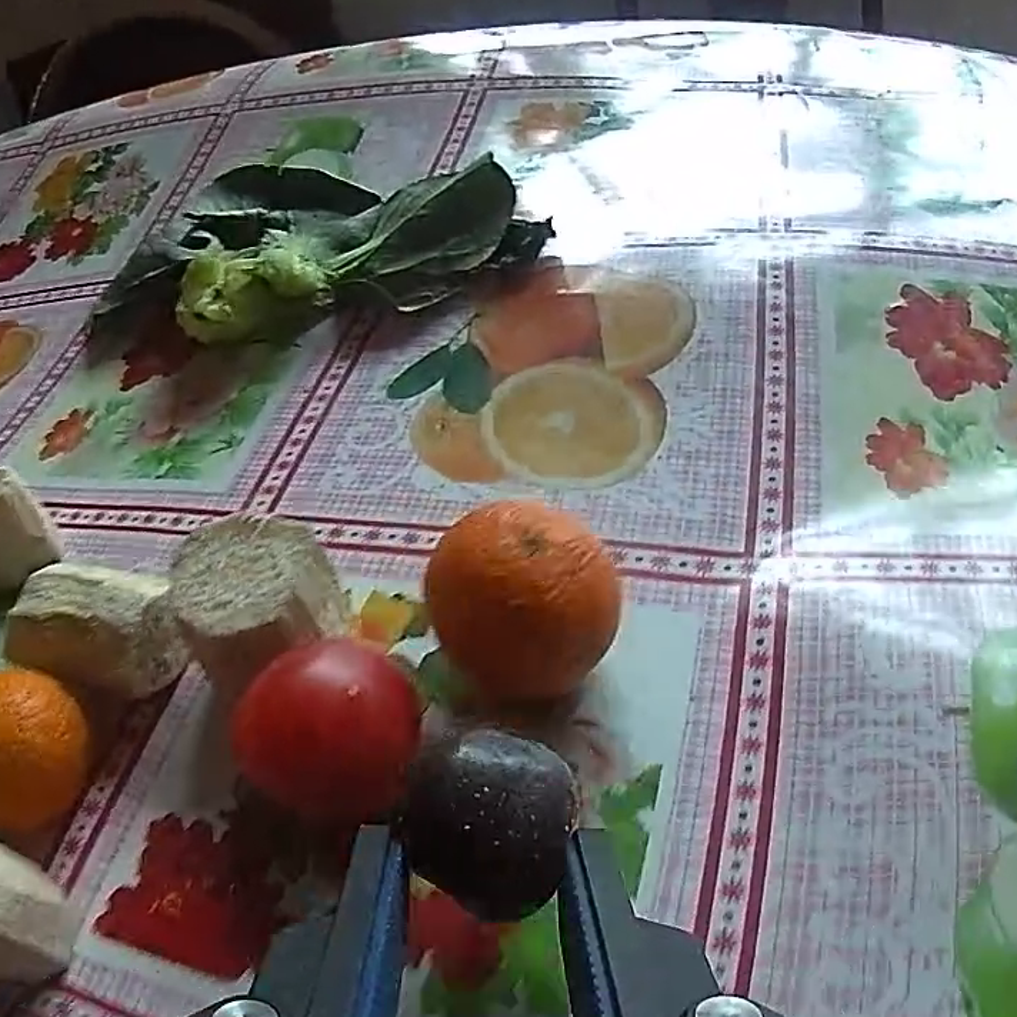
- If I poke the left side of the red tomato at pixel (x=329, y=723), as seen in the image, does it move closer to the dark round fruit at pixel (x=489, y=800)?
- yes
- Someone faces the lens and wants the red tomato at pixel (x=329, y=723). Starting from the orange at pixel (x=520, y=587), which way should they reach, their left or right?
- right
